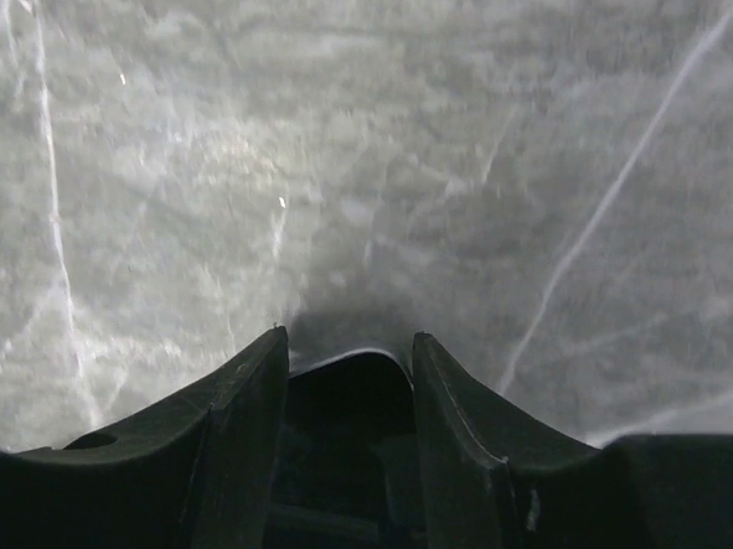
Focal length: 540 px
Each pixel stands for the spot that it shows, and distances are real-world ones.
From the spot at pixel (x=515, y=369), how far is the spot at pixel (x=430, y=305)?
3.1 cm
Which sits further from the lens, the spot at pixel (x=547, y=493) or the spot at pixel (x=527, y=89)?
The spot at pixel (x=527, y=89)
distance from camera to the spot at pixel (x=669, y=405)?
15.3 cm
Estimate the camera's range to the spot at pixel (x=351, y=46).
13.5 cm
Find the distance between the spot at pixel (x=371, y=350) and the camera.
15.5 cm
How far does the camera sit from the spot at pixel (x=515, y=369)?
15.3 cm
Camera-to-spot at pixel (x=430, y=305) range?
15.0 cm
